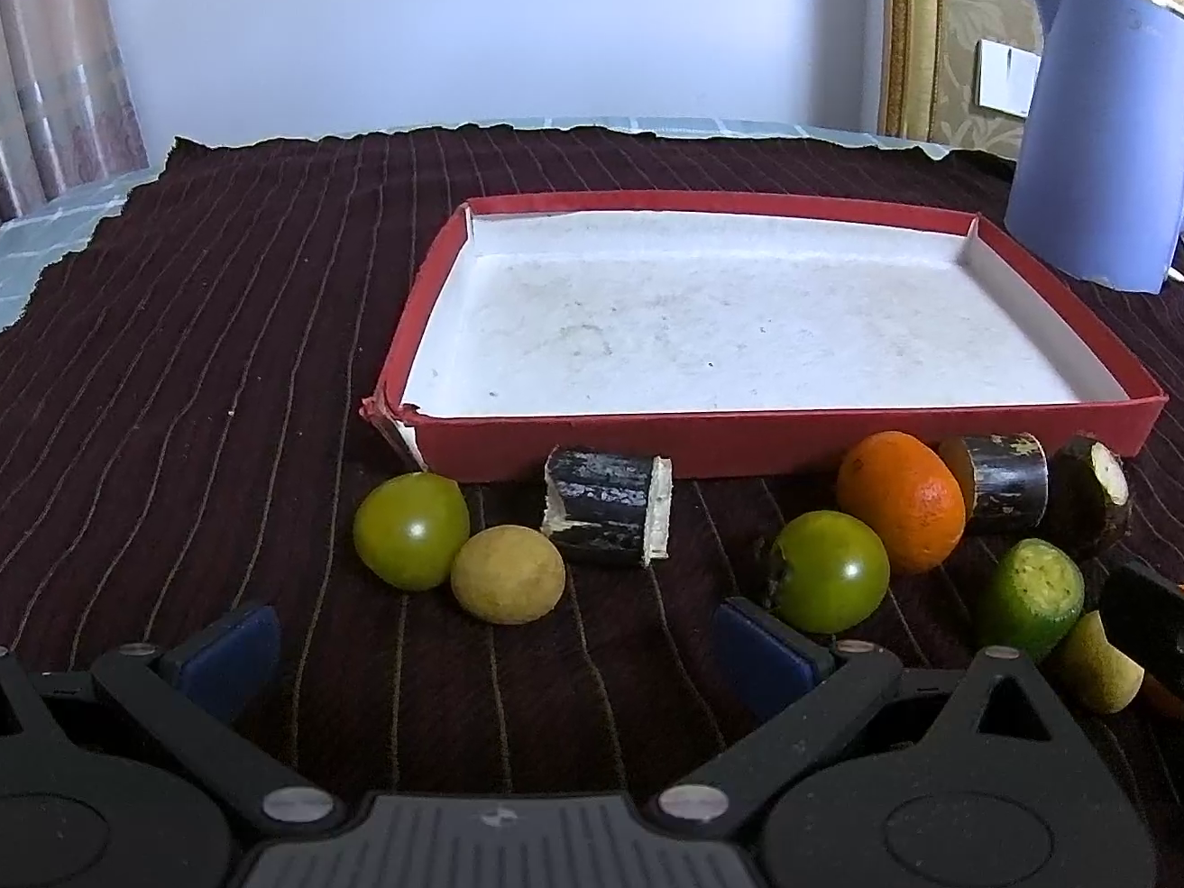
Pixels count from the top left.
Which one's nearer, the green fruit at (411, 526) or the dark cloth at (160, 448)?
The green fruit, by the look of it.
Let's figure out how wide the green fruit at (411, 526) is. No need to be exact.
The green fruit at (411, 526): about 3 centimeters.
